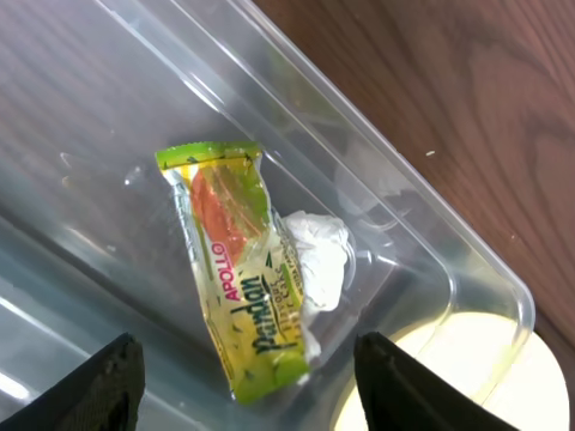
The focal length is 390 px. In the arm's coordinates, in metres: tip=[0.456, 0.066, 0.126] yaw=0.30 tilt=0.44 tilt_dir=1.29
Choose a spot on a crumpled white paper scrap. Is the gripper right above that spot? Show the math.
Crumpled white paper scrap: at (321, 259)
Spot straight below the gripper: (190, 263)
Offset right in the picture ≈ 0.069 m
Offset up in the picture ≈ 0.001 m
Picture right, in the arm's axes = (cos(yaw), sin(yaw)) = (cos(0.30), sin(0.30)) = (0.955, 0.296)
Picture up, in the arm's axes = (-sin(yaw), cos(yaw)) = (-0.296, 0.955)
Move = offset right × picture right + offset up × picture up = 0.069 × (0.955, 0.296) + 0.001 × (-0.296, 0.955) = (0.066, 0.021) m
Target = tip + move = (0.456, 0.066) + (0.066, 0.021) = (0.522, 0.087) m
Length of the move = √(0.066² + 0.021²) = 0.069 m
Lined up (within 0.02 m)? 0.069 ≥ 0.02, so no
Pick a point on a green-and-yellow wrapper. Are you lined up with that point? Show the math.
Green-and-yellow wrapper: at (237, 269)
Spot straight below the gripper: (190, 263)
Offset right in the picture ≈ 0.024 m
Offset up in the picture ≈ -0.003 m
Picture right, in the arm's axes = (cos(yaw), sin(yaw)) = (cos(0.30), sin(0.30)) = (0.955, 0.296)
Picture up, in the arm's axes = (-sin(yaw), cos(yaw)) = (-0.296, 0.955)
Move = offset right × picture right + offset up × picture up = 0.024 × (0.955, 0.296) + (-0.003) × (-0.296, 0.955) = (0.024, 0.004) m
Target = tip + move = (0.456, 0.066) + (0.024, 0.004) = (0.480, 0.070) m
Length of the move = √(0.024² + 0.004²) = 0.024 m
Lined up (within 0.02 m)? 0.024 ≥ 0.02, so no
